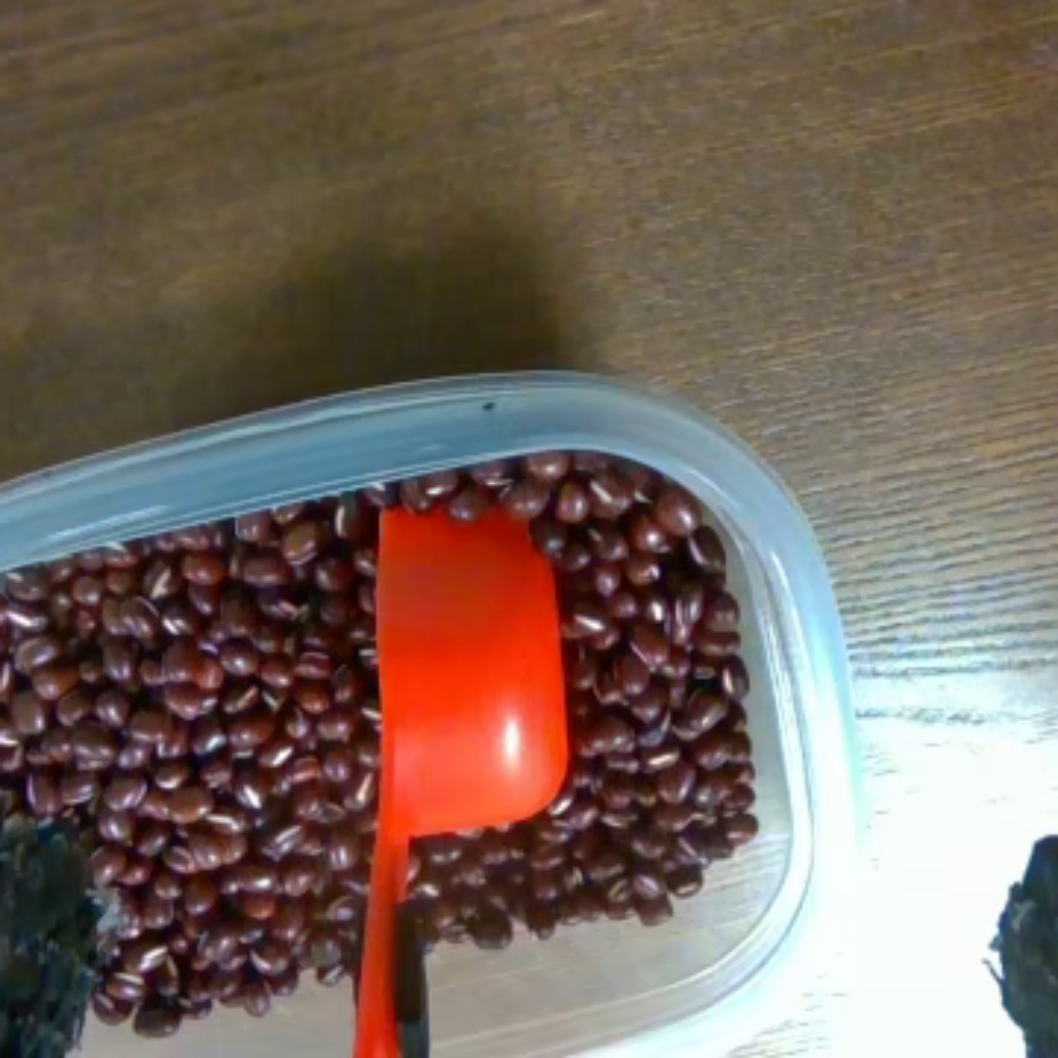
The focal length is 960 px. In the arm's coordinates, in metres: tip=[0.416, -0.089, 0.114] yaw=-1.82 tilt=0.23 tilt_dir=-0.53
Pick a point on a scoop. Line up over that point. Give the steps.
Scoop: pixel (471, 686)
Where the gripper would land: (543, 676)
Gap right in the image ≈ -0.011 m
Gap up in the image ≈ 0.000 m
Image right, in the arm's axes = (cos(yaw), sin(yaw)) = (cos(-1.82), sin(-1.82)) = (-0.247, -0.969)
Image up, in the arm's axes = (-sin(yaw), cos(yaw)) = (0.969, -0.247)
Move = gap right · image right + gap up · image up = -0.011 · (-0.247, -0.969) + 0.000 · (0.969, -0.247) = (0.003, 0.011) m
Goal = tip + move = (0.416, -0.089) + (0.003, 0.011) = (0.419, -0.078) m
Distance to move = √(0.003² + 0.011²) = 0.011 m
Already lined up (within 0.02 m)? 0.011 < 0.02, so yes
